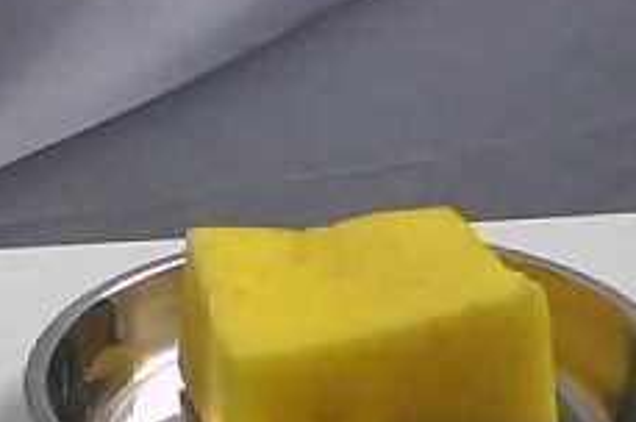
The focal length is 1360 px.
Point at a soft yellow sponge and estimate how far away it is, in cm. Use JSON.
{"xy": [367, 345], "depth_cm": 44.9}
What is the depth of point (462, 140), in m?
1.124
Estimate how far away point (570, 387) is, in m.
0.510
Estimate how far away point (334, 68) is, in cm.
108.3
